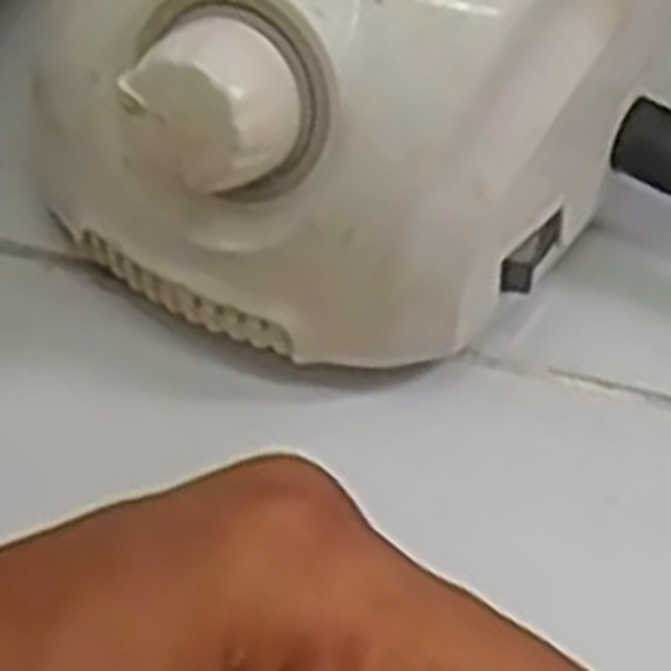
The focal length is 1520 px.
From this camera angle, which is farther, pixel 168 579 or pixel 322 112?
pixel 322 112

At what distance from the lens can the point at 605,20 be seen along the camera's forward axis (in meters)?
0.274

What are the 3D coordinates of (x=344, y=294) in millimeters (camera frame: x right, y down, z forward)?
(2, -7, 276)

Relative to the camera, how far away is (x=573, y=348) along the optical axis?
0.998 feet

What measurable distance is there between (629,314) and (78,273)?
11.3cm

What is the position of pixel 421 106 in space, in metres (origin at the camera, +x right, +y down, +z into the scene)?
(0.015, -0.039, 0.261)

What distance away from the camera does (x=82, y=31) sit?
283 mm

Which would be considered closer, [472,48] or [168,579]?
[168,579]

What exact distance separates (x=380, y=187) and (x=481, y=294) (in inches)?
1.26

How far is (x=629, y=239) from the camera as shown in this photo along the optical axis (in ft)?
1.038

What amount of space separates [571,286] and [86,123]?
10.1 cm

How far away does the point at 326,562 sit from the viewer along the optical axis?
189 millimetres

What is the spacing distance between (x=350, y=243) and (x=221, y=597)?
9.8cm

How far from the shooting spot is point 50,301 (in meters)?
0.310

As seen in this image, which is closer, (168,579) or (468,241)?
(168,579)

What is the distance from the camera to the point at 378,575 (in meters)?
0.189

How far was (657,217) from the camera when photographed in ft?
1.047

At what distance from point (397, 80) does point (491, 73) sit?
1.7 cm

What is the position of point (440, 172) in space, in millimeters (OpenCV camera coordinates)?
(18, -29, 266)

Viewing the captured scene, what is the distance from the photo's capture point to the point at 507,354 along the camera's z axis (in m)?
0.303

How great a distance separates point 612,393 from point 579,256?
3.2 centimetres
